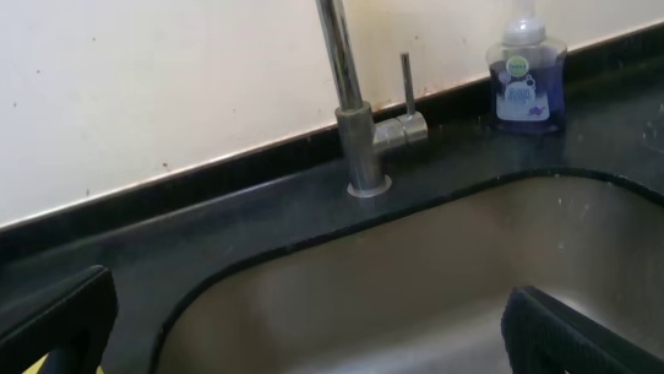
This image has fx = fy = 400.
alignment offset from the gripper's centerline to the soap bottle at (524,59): Right by 229 millimetres and down by 39 millimetres
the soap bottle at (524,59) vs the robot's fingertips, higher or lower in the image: Higher
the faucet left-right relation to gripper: Right
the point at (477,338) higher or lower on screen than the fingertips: Lower
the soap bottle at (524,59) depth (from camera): 437 millimetres
